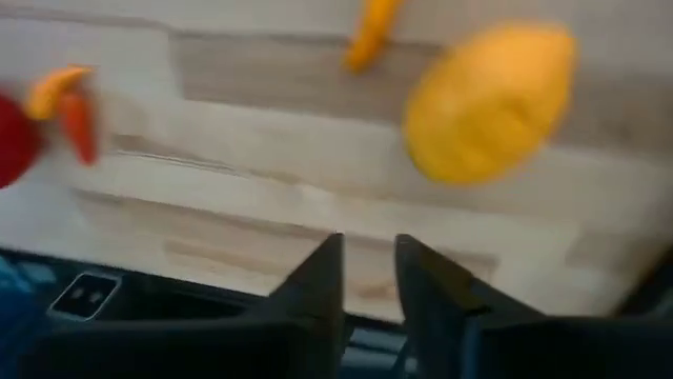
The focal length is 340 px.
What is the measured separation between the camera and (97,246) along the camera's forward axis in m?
0.318

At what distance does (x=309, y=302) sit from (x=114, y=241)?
31.9 cm

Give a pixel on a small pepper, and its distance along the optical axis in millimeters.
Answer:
[370,35], 157 millimeters

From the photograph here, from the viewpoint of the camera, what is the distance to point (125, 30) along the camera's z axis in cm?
18.6

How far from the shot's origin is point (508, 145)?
0.136 meters

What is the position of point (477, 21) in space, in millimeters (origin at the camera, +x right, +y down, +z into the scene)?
(61, -76, 152)

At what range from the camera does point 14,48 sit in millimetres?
207

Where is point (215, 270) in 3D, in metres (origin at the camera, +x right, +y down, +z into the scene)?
(-0.114, 0.070, 0.303)

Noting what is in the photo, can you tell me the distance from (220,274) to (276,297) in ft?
0.866

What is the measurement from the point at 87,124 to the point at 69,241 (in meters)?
0.161

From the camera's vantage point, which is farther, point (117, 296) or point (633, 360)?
point (117, 296)

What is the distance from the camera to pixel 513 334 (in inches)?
1.85

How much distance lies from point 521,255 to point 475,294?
187 millimetres

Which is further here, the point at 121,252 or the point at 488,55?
the point at 121,252

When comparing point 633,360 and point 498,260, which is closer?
point 633,360

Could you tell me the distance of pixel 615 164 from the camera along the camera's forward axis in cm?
17.8

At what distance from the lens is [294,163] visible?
0.715 feet

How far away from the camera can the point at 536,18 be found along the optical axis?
5.79 inches
